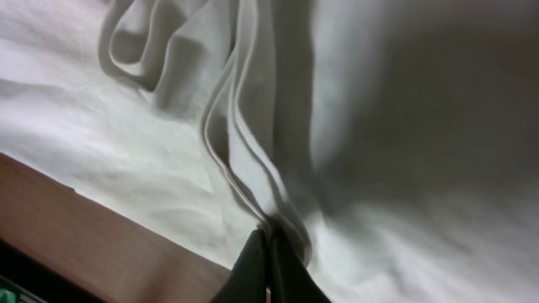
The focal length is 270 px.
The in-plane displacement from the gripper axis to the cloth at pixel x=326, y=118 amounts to 23 millimetres right and 38 millimetres up.
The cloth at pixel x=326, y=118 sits 54 millimetres from the gripper's fingertips.
